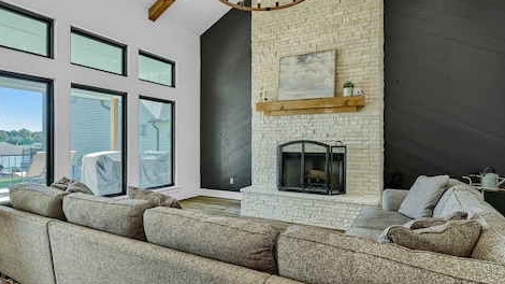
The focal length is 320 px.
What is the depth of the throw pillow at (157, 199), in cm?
215.8
